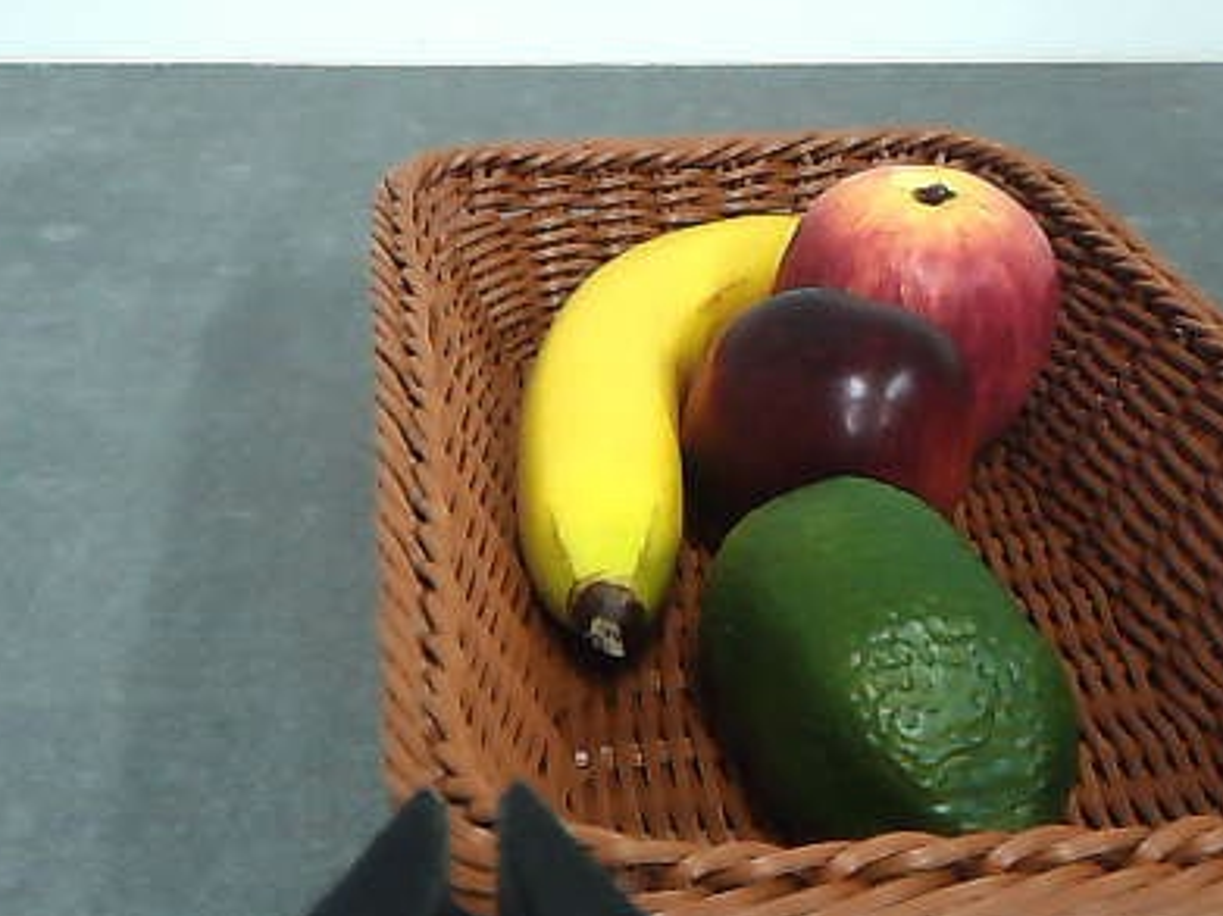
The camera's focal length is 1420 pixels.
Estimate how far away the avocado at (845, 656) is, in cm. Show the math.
Real size ~ 6.2 cm
Endpoints: (698, 663), (1051, 648)
Size in the image = sqrt((1051 - 698)**2 + (663 - 648)**2) = 353 px
Distance = focal length * real size / size in the image = 1420 * 6.2 / 353 = 24.9 cm
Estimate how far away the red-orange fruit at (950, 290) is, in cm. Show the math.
Real size ~ 6.7 cm
Endpoints: (830, 188), (1040, 367)
Size in the image = sqrt((1040 - 830)**2 + (367 - 188)**2) = 276 px
Distance = focal length * real size / size in the image = 1420 * 6.7 / 276 = 34.5 cm
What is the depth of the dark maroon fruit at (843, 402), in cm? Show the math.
Real size ~ 6.2 cm
Endpoints: (684, 426), (971, 383)
Size in the image = sqrt((971 - 684)**2 + (426 - 383)**2) = 290 px
Distance = focal length * real size / size in the image = 1420 * 6.2 / 290 = 30.4 cm
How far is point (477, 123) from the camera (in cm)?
64.2
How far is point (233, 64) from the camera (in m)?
0.715
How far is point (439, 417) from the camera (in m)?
0.290
